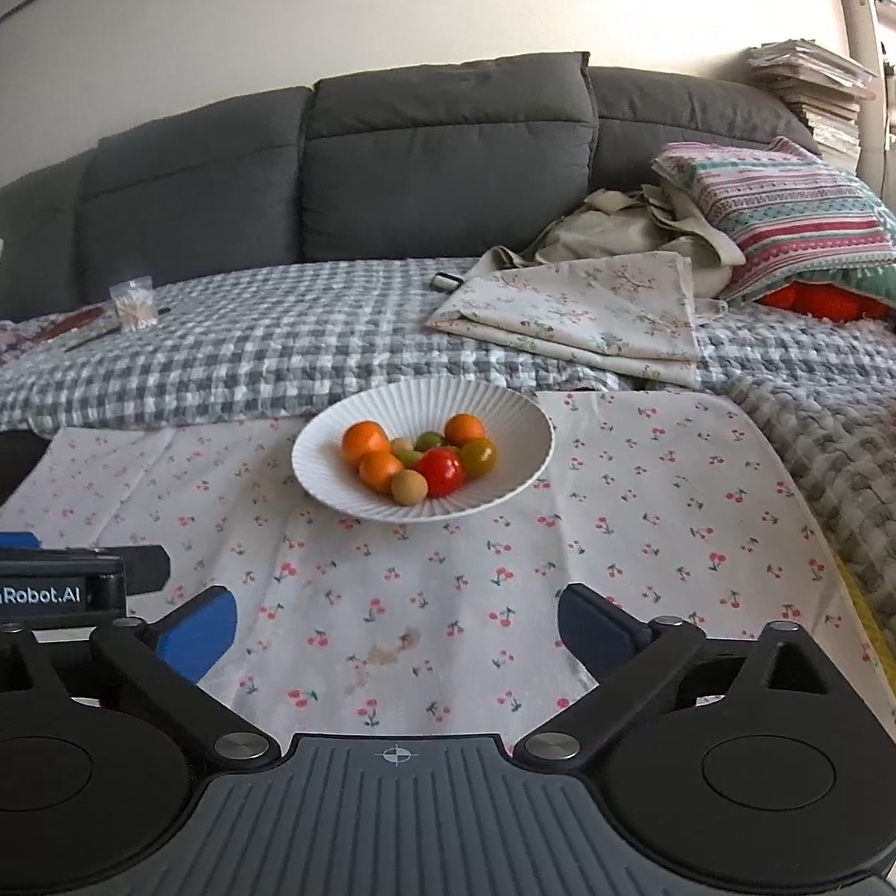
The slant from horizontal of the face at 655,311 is 20 deg.
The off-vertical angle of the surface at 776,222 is 54 deg.
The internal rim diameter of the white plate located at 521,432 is 7.9 in.
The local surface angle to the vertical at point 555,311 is 80 deg.
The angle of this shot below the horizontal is 33 deg.
